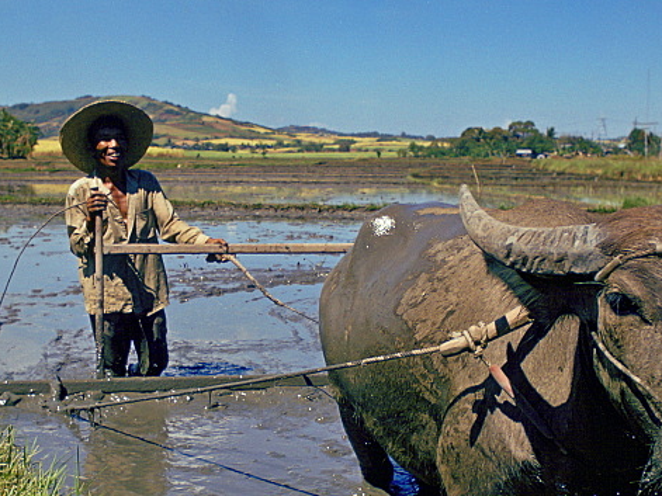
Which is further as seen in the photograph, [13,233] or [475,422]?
[13,233]

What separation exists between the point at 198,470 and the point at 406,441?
1748mm

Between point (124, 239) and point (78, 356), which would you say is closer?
point (124, 239)

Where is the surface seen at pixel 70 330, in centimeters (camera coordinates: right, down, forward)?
(-246, 79, 870)

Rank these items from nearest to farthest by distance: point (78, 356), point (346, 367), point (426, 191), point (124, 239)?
point (346, 367), point (124, 239), point (78, 356), point (426, 191)

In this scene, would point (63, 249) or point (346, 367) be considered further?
point (63, 249)

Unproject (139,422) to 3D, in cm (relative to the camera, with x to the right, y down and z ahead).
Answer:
(-119, 109, 572)

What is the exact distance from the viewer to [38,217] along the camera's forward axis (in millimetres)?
20636

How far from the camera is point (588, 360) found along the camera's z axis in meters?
2.54

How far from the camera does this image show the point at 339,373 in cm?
413

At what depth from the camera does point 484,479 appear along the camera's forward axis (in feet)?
9.65

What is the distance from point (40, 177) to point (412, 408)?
3445 centimetres

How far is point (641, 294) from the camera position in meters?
2.26

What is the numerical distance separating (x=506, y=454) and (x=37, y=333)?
6582 millimetres

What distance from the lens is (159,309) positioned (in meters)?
6.13

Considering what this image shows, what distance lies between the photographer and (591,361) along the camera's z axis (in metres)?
2.53

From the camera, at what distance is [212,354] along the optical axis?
7.82m

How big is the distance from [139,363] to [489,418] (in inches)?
147

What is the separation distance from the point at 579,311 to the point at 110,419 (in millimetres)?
3943

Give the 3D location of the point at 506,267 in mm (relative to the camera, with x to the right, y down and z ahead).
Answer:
(478, 55, 2565)

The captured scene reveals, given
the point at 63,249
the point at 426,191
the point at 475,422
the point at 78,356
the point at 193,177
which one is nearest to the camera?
the point at 475,422

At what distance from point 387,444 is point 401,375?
474 millimetres

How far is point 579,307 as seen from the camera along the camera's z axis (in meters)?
2.52
